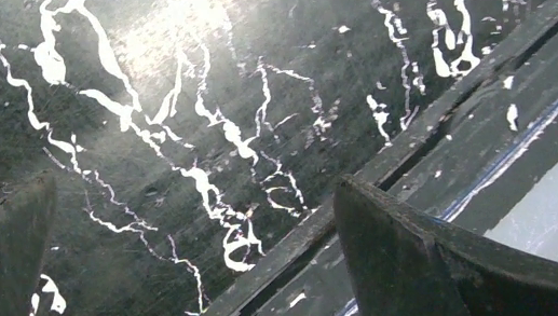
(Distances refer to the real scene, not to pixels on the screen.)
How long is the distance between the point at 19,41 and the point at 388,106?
0.243 meters

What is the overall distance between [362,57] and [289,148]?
77 millimetres

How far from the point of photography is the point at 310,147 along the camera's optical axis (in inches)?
12.40

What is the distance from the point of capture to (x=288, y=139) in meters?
0.303

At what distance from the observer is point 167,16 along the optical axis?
0.235m

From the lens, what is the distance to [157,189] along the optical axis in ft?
0.861

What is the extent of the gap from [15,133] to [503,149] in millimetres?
390

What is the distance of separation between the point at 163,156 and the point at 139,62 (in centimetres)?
5.6

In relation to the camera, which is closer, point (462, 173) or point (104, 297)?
point (104, 297)

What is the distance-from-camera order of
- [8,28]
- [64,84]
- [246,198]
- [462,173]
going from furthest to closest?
1. [462,173]
2. [246,198]
3. [64,84]
4. [8,28]

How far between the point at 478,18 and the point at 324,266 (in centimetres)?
21.7

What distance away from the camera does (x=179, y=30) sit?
9.48 inches

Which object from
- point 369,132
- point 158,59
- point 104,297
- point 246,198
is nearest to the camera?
point 158,59

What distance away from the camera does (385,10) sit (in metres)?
0.315

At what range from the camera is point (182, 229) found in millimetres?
280

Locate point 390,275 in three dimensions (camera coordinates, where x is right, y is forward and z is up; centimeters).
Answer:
(2.5, 11.5, -2.7)

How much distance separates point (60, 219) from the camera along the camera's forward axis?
236mm

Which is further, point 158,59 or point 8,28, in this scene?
point 158,59

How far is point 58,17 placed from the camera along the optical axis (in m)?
0.205

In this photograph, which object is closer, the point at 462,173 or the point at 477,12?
the point at 477,12

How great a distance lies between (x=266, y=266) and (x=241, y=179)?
71 mm

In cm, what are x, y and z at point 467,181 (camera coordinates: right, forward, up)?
(15.5, 42.2, -1.9)

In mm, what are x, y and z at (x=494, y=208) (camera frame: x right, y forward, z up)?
(187, 451, -44)
